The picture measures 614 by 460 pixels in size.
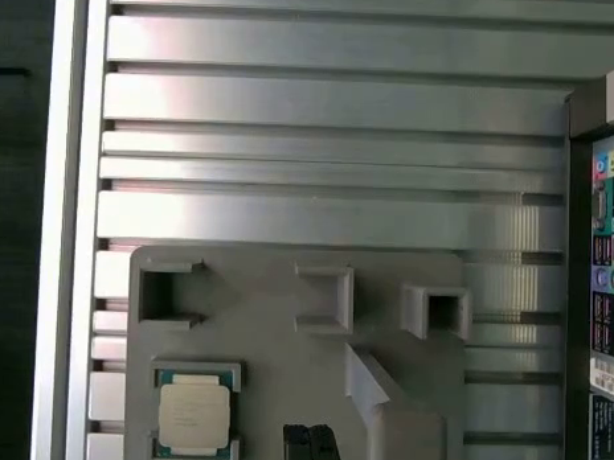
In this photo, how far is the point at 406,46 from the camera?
0.35 m

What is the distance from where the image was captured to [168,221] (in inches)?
13.50

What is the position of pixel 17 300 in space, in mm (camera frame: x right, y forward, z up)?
(-661, 1169, -162)

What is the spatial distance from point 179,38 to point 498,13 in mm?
217

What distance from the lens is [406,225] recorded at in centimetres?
34.9

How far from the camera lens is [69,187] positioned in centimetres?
34.2

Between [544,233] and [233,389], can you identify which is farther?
[544,233]

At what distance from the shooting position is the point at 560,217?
1.162ft

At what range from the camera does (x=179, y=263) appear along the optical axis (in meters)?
0.30

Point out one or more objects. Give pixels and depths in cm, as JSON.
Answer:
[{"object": "white label", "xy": [609, 381], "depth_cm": 31.4}, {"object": "cpu", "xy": [192, 414], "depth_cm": 31.9}, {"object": "grey holder", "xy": [274, 373], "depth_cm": 33.7}]

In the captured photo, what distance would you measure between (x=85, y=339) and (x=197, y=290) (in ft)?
0.27

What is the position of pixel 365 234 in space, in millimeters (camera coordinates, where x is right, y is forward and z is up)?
(39, 348, -3)

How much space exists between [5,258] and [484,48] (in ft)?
3.83

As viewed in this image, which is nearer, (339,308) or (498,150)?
(339,308)

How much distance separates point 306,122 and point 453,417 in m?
0.21

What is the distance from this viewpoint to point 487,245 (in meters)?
0.35

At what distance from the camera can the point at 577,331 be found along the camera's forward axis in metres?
0.34
